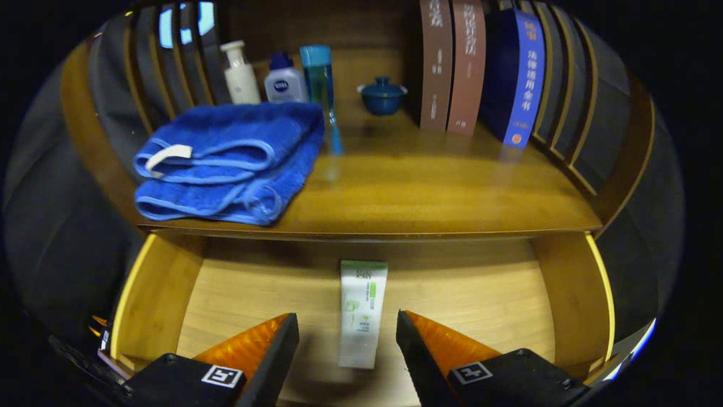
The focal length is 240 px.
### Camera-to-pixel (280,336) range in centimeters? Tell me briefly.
About 9.9 centimeters from the camera.

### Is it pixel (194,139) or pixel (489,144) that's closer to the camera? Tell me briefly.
Pixel (194,139) is in front.

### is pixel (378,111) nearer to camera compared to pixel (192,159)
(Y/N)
N

